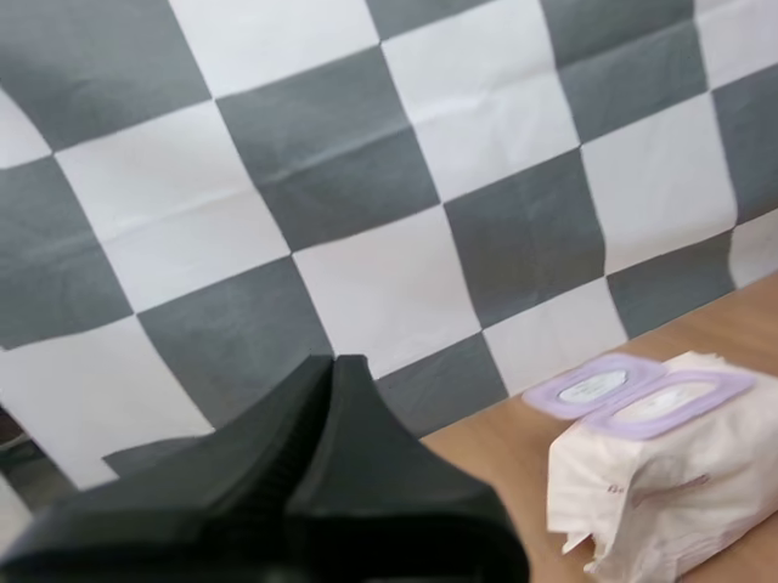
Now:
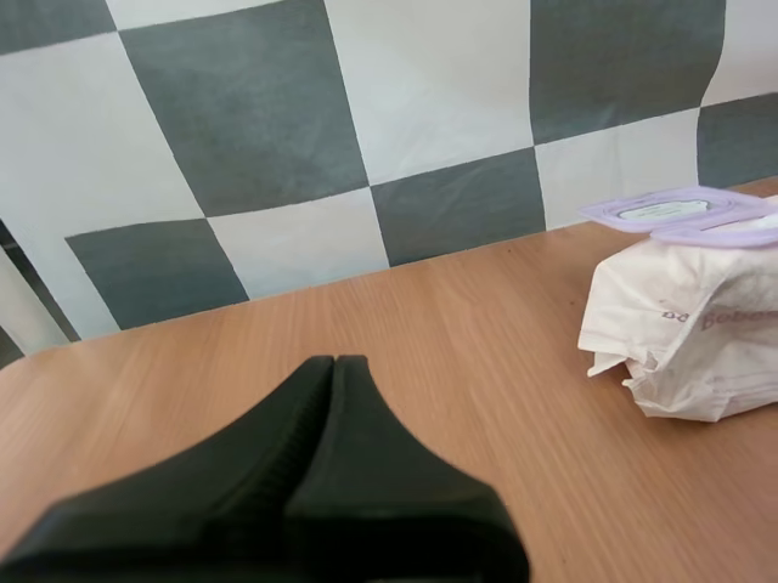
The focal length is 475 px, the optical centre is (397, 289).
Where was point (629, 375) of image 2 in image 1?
[598, 542]
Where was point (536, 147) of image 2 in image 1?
[484, 331]
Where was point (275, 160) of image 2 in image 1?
[269, 385]
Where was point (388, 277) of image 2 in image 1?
hidden
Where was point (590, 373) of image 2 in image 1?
[564, 549]
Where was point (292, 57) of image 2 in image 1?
[274, 304]
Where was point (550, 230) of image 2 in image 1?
[512, 396]
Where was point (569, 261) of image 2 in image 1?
[533, 427]
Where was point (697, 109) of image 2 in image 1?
[603, 278]
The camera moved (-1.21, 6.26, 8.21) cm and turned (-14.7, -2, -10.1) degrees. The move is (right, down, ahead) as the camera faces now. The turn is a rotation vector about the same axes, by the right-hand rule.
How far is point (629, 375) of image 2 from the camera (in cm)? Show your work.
In image 1: (598, 542)
Lens distortion: small
Corrected for the turn = (598, 542) rotated by (14.7, 2, 10.1) degrees = (563, 433)
Shift in x = 563 − 629 = -66 px
Pixels from centre = 563 − 397 = 166 px
Depth = (focal length × move right − pixels from centre × move ahead) / shift = (475 × (-1.21) − 166 × 8.21) / (-66) = (-574.75 − 1362.86) / (-66) = -1937.61 / (-66) = 29.4 cm
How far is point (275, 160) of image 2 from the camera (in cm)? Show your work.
In image 1: (269, 385)
Lens distortion: small
Corrected for the turn = (269, 385) rotated by (14.7, 2, 10.1) degrees = (284, 240)
Shift in y = 240 − 160 = 80 px
Pixels from centre = 240 − 289 = -49 px
Depth = (focal length × move down − pixels from centre × move ahead) / shift = (475 × 6.26 − (-49) × 8.21) / 80 = (2973.5 − (-402.29)) / 80 = 3375.79 / 80 = 42.2 cm
